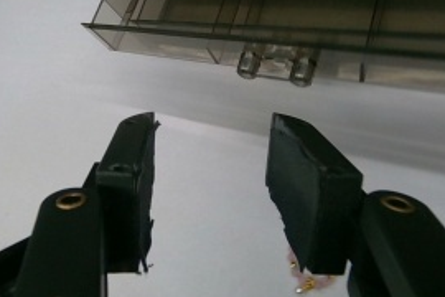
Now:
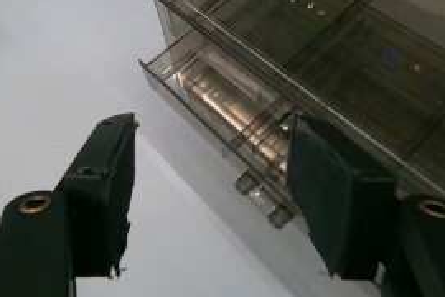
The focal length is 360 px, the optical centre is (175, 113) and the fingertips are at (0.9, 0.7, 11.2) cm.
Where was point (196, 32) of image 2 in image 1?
out of view
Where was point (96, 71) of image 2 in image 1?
[65, 82]
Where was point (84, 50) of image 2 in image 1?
[45, 72]
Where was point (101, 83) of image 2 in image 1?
[75, 88]
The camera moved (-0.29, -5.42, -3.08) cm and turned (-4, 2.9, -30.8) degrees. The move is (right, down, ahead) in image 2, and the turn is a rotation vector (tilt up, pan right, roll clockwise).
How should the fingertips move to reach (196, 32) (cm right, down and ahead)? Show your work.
In image 1: out of view, so can't triangulate
Depth ≈ 19.8 cm
Right of the camera = (x - centre x) × depth / focal length = (196 - 175) × 19.8 / 360 = 1.2 cm
Down from the camera = (y - centre y) × depth / focal length = (32 - 113) × 19.8 / 360 = -4.5 cm
From the fingertips = (right, down, depth) - fingertips = (1.2, -4.5, 19.8) - (0.9, 0.7, 11.2) = (0.3, -5.2, 8.6) cm
Would closing now pinch that exact spot? no
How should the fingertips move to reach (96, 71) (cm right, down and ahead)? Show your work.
In image 1: (65, 82)
Lens distortion: small
Without the rotation = (65, 82) rotated by (4, -2.9, 30.8) degrees = (83, -2)
Shift in y = -2 - 71 = -73 px
Pixels from centre = -2 - 113 = -115 px
Depth = (focal length × move down - pixels from centre × move ahead) / shift = (360 × (-5.42) - (-115) × (-3.08)) / (-73) = (-1951.2 - 354.2) / (-73) = -2305.4 / (-73) = 31.6 cm
Right of the camera = (x - centre x) × depth / focal length = (96 - 175) × 31.6 / 360 = -6.9 cm
Down from the camera = (y - centre y) × depth / focal length = (71 - 113) × 31.6 / 360 = -3.7 cm
From the fingertips = (right, down, depth) - fingertips = (-6.9, -3.7, 31.6) - (0.9, 0.7, 11.2) = (-7.8, -4.4, 20.4) cm
Would closing now pinch that exact spot? no
